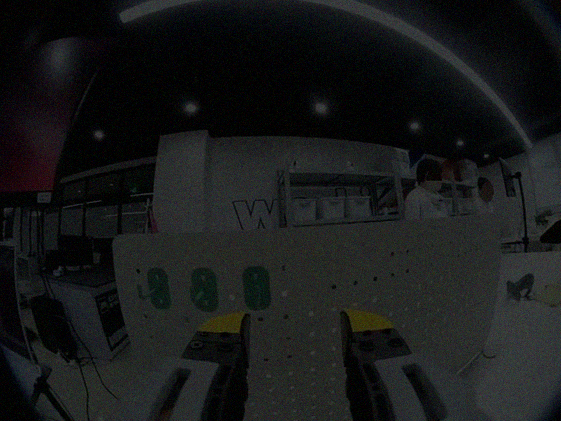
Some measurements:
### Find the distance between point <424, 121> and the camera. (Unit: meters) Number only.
2.67

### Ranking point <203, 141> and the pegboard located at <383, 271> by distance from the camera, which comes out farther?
point <203, 141>

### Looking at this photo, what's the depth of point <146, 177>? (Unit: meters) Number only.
2.97

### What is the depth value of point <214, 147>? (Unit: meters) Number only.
2.75

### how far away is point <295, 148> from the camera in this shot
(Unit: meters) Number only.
2.91

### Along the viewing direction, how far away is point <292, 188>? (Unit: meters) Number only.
2.79

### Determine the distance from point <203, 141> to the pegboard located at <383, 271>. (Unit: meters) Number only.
2.69

